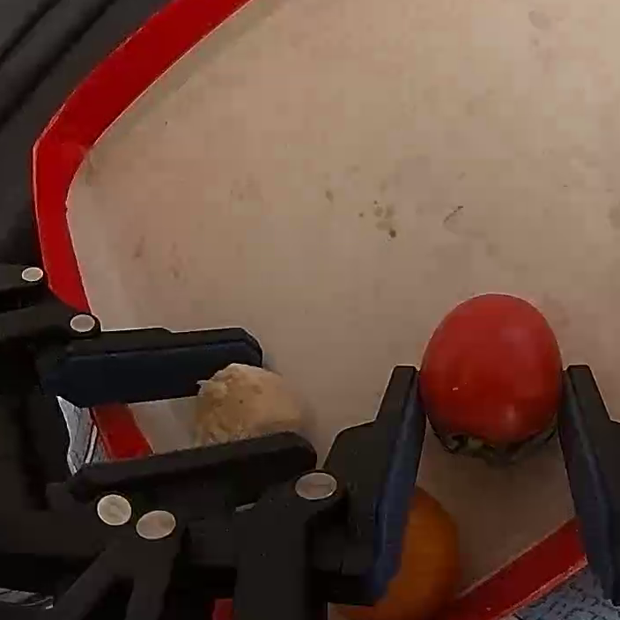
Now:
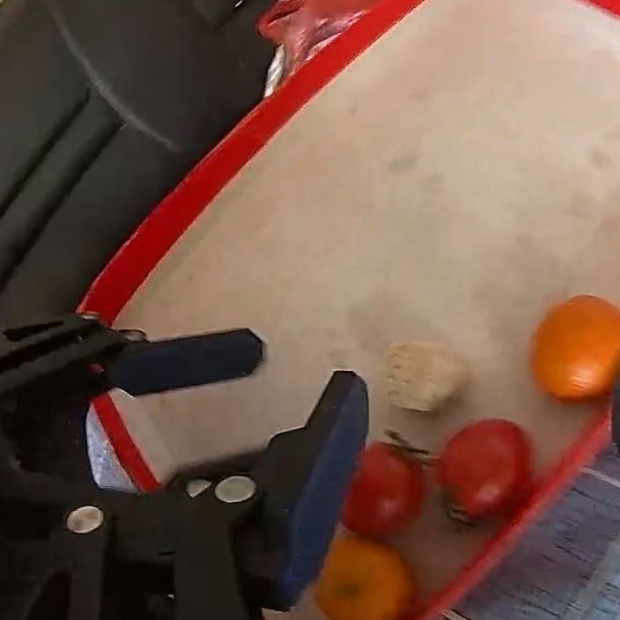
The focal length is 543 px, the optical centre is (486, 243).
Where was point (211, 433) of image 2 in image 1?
[191, 301]
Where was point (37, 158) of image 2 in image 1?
out of view
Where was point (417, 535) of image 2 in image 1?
[467, 493]
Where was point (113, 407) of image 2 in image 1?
[70, 251]
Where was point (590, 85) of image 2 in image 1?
out of view
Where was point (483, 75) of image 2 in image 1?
out of view
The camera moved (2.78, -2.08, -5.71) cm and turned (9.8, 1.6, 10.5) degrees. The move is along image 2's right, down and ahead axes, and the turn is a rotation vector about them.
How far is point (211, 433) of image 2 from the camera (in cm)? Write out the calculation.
Same point in image 1: (191, 301)
Lens distortion: too large to triangulate
Estimated depth ~ 19.2 cm
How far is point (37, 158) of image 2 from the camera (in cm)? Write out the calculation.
Same point in image 1: out of view, so can't triangulate
Estimated depth ~ 61.1 cm
